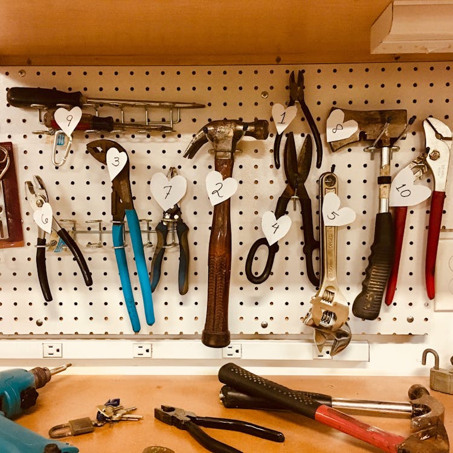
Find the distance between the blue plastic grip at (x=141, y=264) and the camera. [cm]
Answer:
around 93.0 cm
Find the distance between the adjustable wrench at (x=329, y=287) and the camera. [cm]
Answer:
around 92.2 cm
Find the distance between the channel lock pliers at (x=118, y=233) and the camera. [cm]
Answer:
around 92.6 cm
